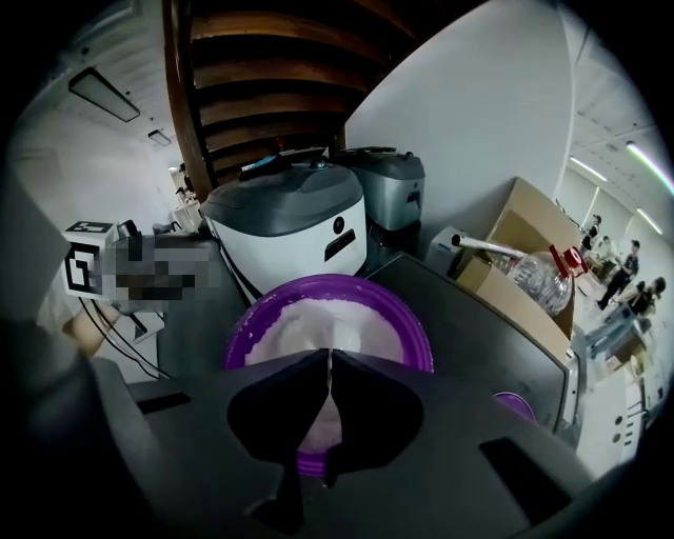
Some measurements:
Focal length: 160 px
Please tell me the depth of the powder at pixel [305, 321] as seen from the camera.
6.1 in
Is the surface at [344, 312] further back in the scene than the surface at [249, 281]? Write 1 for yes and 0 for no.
0
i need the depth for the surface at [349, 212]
18.9 in
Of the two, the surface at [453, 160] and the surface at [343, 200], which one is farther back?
the surface at [453, 160]
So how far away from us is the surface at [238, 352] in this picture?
5.0 in
